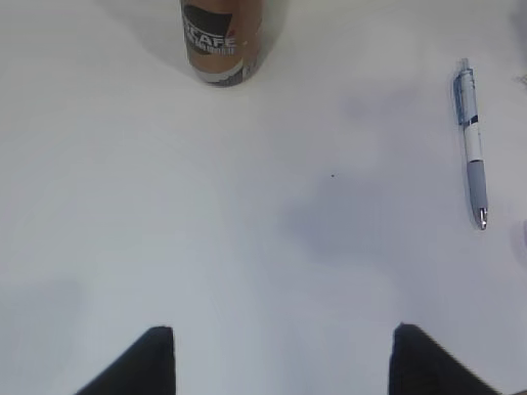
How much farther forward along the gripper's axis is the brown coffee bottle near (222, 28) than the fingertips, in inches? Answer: 10.4 in
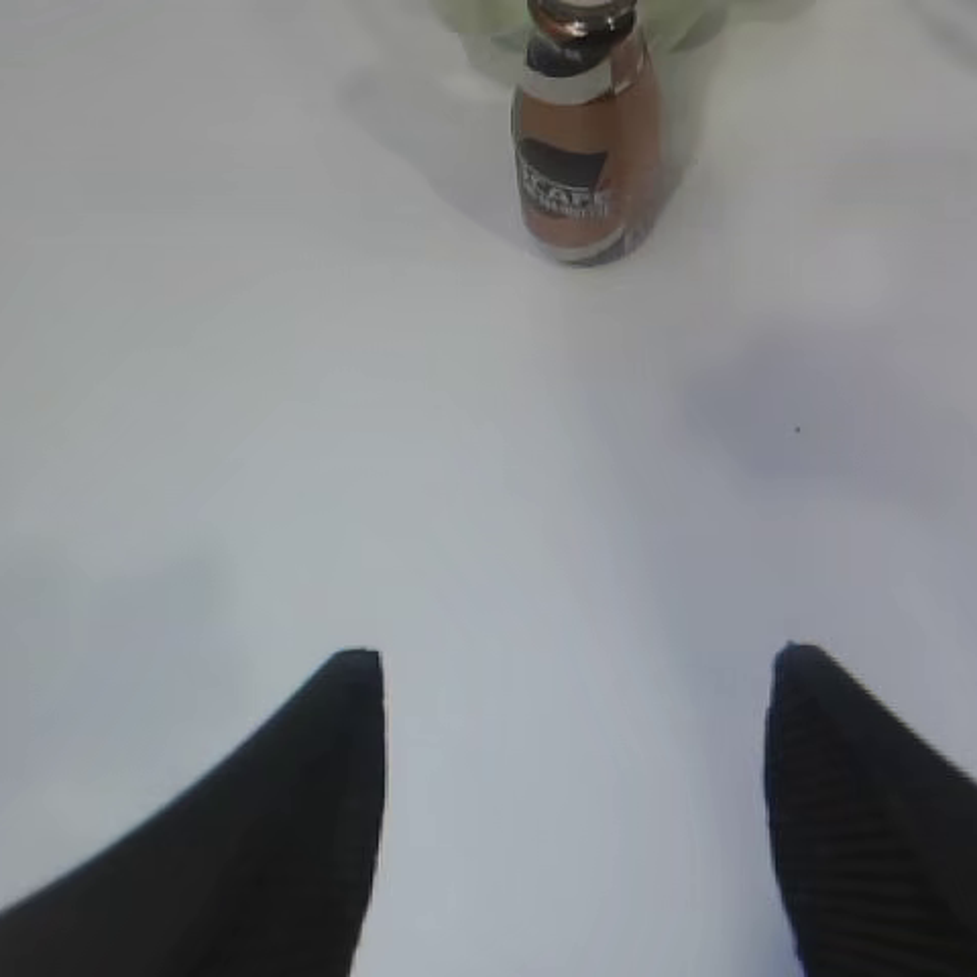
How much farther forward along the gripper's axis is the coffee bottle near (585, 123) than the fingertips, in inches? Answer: 10.4 in
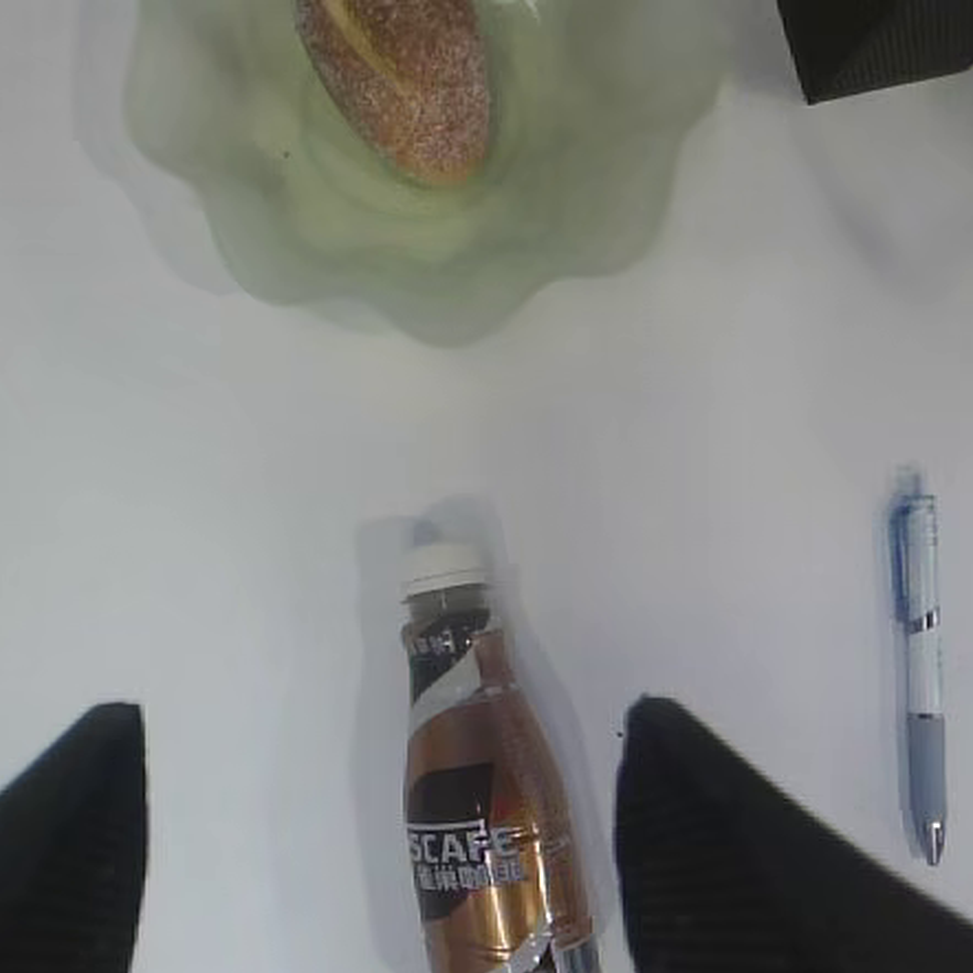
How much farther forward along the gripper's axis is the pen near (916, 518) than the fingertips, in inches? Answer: 11.4 in
